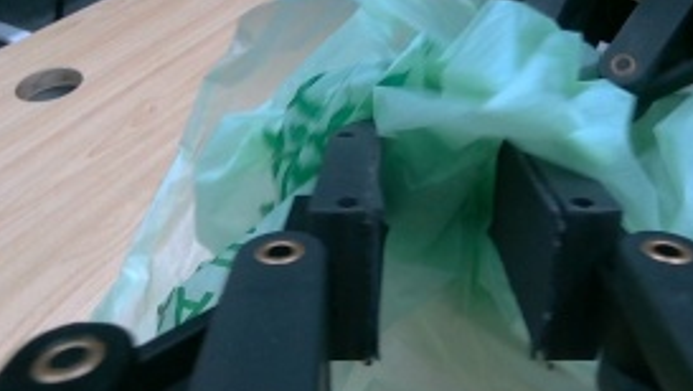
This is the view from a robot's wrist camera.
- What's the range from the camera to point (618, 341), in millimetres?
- 72 millimetres
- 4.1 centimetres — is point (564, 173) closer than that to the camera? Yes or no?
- No
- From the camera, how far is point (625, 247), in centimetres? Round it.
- 7 centimetres
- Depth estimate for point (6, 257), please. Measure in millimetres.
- 334 millimetres
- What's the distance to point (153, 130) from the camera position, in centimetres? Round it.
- 41 centimetres
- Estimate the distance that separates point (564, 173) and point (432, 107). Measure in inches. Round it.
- 1 inch
